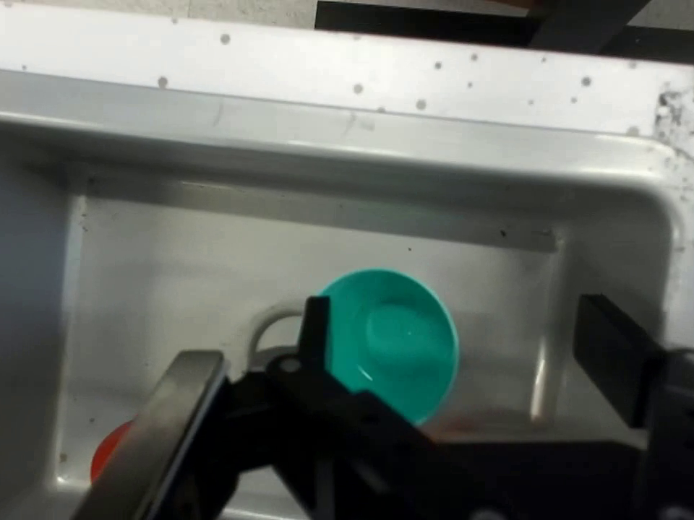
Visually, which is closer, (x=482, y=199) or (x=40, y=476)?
(x=482, y=199)

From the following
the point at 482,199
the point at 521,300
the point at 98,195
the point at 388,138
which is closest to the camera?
the point at 388,138

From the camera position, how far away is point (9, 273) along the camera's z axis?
0.213m

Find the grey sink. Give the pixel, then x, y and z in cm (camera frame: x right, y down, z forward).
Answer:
(196, 238), at (-6.4, -0.9, 23.0)

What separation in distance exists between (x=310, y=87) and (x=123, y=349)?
0.149 meters

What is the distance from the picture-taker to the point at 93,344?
0.238 m

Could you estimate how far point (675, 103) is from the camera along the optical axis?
0.143m

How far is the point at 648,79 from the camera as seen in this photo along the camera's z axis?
14.4 centimetres

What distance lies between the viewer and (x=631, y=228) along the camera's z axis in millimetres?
162

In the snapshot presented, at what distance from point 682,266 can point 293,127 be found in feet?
0.378

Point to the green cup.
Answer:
(405, 339)

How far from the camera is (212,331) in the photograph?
0.758ft

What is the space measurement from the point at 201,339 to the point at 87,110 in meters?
0.106

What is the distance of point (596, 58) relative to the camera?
0.479 feet

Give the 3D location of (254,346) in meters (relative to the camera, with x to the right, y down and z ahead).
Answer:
(-0.040, 0.037, 0.230)

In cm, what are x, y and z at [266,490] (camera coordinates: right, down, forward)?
(-3.5, 10.0, 23.0)

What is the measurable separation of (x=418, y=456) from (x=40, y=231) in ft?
0.669

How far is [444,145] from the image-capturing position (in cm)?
15.2
